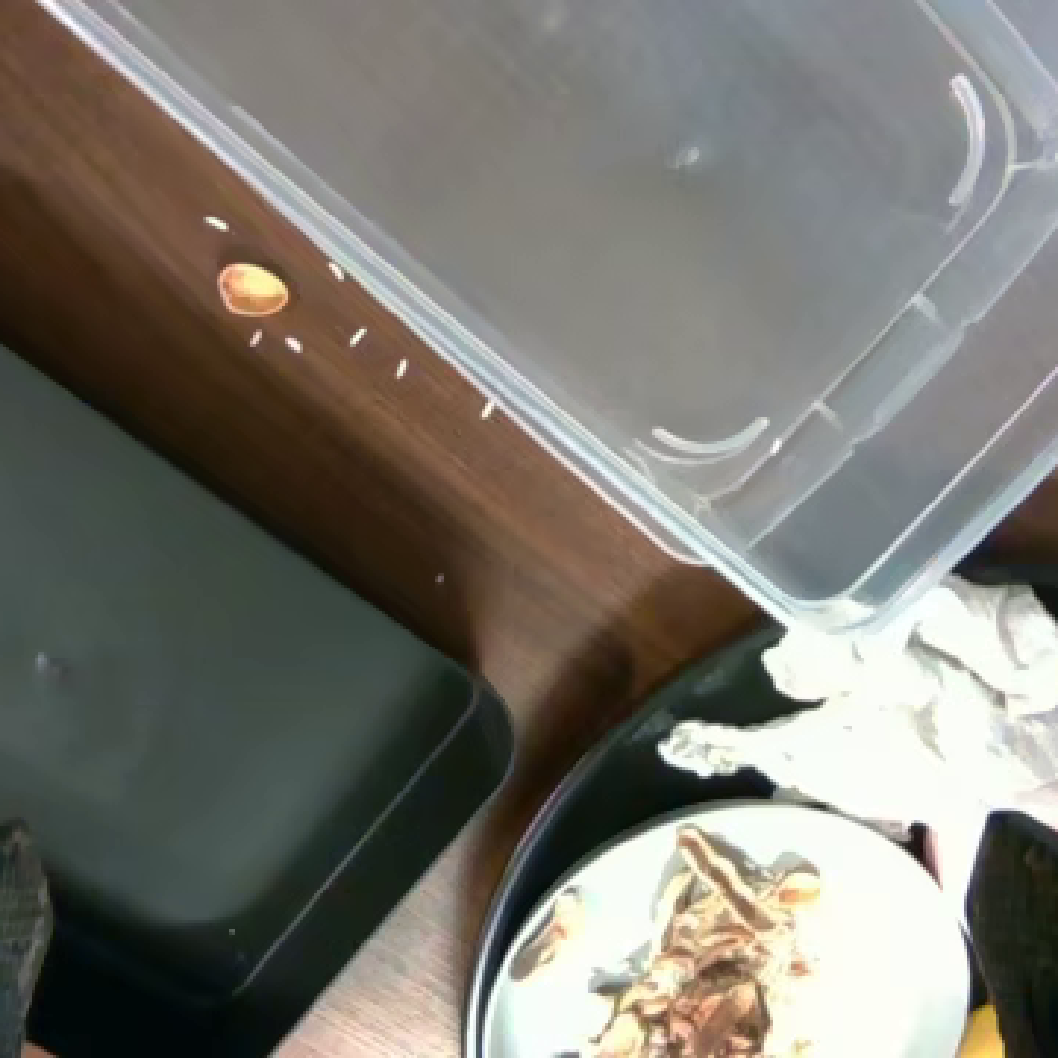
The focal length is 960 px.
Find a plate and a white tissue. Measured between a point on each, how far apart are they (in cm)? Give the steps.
Plate: at (889, 938), depth ≈ 36.3 cm
White tissue: at (1000, 706), depth ≈ 31.7 cm
Gap across the image ≈ 9.9 cm
Depth gap = 36.3 - 31.7 = 4.6 cm
Distance = sqrt(gap across the image^2 + depth gap^2) = sqrt(9.9^2 + 4.6^2) = 10.9 cm
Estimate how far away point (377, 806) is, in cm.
34.4
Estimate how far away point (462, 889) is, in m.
0.36
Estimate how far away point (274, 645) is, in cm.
32.5
